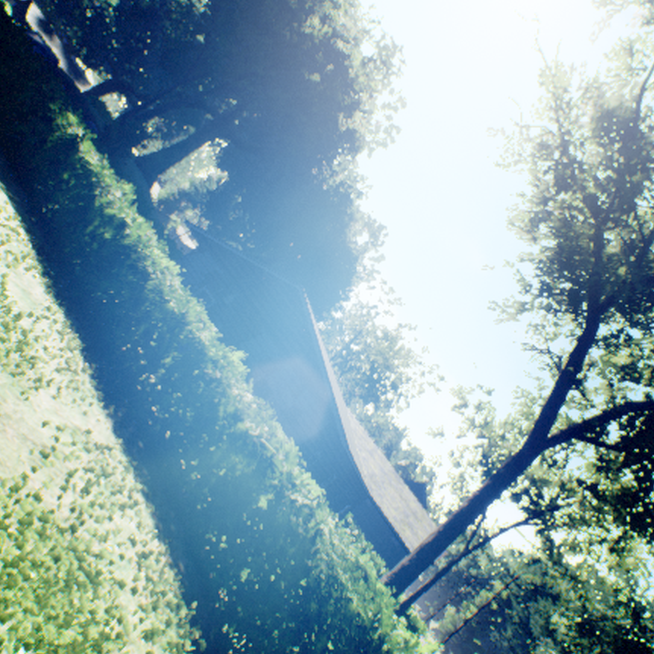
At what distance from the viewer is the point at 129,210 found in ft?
44.0

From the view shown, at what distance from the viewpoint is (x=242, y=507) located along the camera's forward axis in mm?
9395

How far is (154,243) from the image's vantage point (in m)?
14.2

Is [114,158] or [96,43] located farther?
[96,43]

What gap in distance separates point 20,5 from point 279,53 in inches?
2465

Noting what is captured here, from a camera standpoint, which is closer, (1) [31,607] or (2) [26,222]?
(1) [31,607]

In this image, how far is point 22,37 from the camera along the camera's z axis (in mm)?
18160

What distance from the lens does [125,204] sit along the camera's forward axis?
13900 mm

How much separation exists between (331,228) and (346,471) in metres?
33.2

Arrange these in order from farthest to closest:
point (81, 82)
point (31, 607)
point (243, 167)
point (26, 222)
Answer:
1. point (81, 82)
2. point (243, 167)
3. point (26, 222)
4. point (31, 607)

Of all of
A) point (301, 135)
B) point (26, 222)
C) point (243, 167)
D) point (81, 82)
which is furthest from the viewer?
point (81, 82)

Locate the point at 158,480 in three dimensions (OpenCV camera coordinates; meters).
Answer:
(-3.23, 2.92, 9.58)

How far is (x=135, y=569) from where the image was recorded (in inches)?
263

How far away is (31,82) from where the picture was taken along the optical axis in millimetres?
16377

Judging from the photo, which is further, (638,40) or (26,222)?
(638,40)

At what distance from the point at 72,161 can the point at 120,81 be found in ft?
223

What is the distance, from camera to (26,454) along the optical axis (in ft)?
19.3

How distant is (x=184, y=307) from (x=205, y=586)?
241 inches

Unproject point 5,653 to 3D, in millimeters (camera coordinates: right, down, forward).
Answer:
(-2517, 2544, 3994)

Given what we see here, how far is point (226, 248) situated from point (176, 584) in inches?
611

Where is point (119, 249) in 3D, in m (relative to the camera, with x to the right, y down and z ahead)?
(-5.69, -2.16, 13.39)

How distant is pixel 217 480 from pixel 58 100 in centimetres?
1458

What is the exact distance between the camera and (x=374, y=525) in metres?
56.9
